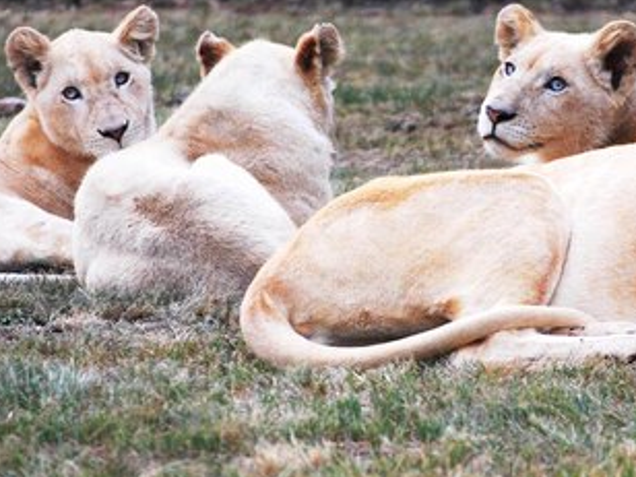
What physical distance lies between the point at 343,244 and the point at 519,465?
9.04ft

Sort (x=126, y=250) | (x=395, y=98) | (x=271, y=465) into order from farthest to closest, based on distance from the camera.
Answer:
(x=395, y=98) → (x=126, y=250) → (x=271, y=465)

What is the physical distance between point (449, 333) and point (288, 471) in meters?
2.13

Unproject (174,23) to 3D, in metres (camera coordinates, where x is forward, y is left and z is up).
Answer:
(30.16, 1.25, 1.87)

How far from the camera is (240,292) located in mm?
12498

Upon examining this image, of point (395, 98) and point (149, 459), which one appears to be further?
point (395, 98)

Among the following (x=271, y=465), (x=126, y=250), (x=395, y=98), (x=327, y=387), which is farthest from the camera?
(x=395, y=98)

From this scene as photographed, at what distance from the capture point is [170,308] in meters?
12.2

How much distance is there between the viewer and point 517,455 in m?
8.22

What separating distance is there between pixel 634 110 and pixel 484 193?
11.5 ft

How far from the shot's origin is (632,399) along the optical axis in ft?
30.4

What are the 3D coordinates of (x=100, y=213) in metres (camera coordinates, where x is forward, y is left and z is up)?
(12.94, 0.81, 0.09)

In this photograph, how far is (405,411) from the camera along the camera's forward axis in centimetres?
896

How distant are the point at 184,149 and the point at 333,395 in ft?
13.9

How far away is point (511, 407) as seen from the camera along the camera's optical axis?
897cm

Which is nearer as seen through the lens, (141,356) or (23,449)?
(23,449)

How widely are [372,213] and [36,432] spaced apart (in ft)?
7.92

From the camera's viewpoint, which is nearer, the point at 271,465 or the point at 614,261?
the point at 271,465

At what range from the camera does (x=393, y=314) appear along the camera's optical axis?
34.7 feet

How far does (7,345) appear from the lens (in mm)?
11039

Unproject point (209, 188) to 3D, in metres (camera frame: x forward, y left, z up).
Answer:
(12.76, 0.40, 0.18)

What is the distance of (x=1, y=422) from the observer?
8.92 m

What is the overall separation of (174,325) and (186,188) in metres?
1.09
